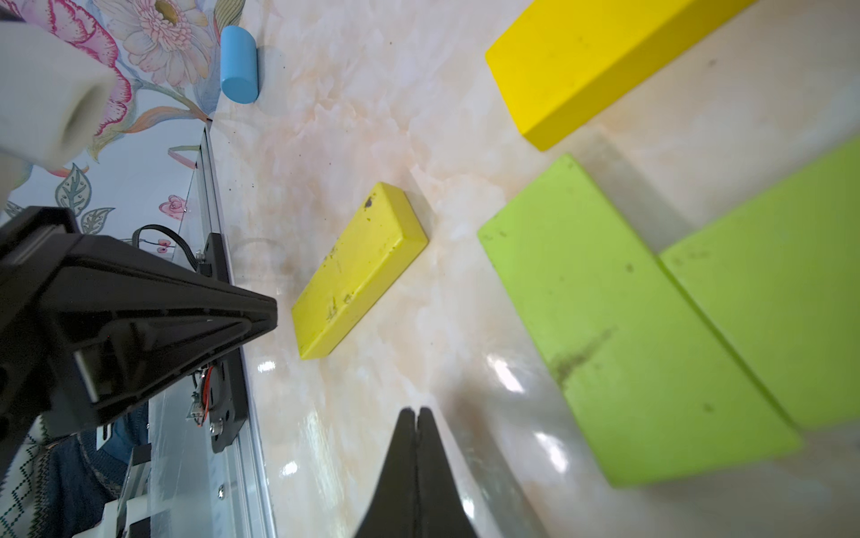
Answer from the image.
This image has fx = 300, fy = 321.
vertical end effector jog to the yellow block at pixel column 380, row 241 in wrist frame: Up: 44 mm
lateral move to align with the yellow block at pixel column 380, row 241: Left: 16 mm
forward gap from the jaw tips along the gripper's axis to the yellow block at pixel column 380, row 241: 40 mm
